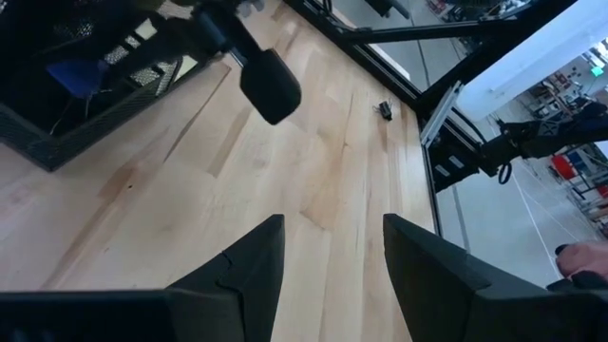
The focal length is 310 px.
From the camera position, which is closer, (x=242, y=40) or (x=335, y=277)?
(x=242, y=40)

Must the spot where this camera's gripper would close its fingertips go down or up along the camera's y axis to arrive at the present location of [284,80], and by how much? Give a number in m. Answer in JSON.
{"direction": "up", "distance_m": 0.074}

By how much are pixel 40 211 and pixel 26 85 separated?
9.1 centimetres

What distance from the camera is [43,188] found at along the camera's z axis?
0.630 feet

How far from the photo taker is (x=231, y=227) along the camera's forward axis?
258 millimetres

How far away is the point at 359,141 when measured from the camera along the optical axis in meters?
0.467

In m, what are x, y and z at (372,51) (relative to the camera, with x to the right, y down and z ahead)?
(0.142, -0.265, 0.660)

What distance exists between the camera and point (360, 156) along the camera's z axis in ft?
1.461

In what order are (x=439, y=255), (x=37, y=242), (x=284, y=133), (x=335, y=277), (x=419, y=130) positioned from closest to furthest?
(x=439, y=255)
(x=37, y=242)
(x=335, y=277)
(x=284, y=133)
(x=419, y=130)

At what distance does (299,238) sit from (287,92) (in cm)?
16.0

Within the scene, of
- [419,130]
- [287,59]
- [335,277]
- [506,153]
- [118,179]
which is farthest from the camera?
[506,153]

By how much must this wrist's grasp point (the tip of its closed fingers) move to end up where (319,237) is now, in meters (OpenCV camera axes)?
(0.003, 0.044, 0.203)

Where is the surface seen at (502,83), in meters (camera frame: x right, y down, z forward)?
(2.094, -0.984, 3.270)

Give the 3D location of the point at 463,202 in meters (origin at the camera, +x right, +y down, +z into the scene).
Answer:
(1.376, 0.246, 2.697)

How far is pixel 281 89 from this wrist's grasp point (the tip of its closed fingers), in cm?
9.9

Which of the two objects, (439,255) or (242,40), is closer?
(439,255)

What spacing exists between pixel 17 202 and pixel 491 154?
0.856 m

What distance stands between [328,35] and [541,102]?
4.342 meters

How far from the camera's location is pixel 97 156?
8.76 inches

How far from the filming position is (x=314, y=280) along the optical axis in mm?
281

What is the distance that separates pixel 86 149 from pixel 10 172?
4.4 centimetres

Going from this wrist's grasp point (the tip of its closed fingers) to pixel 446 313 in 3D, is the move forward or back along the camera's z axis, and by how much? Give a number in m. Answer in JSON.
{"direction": "back", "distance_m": 0.043}

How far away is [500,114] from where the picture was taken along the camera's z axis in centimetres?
361.1

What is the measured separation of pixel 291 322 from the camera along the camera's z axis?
0.245m

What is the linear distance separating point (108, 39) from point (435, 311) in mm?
221

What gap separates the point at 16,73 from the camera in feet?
0.677

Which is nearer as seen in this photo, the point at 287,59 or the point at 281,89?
the point at 281,89
